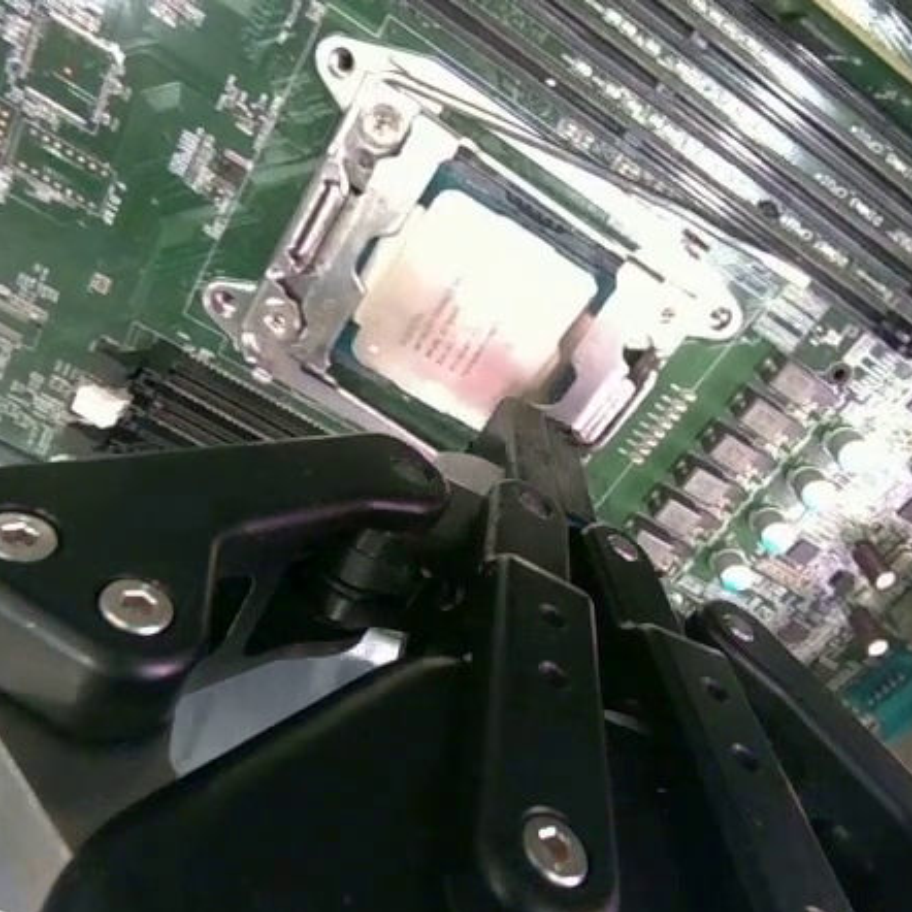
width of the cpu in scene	4.0 centimetres
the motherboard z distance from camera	17.2 centimetres
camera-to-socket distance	16.5 centimetres
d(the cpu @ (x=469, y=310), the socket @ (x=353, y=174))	3.6 centimetres
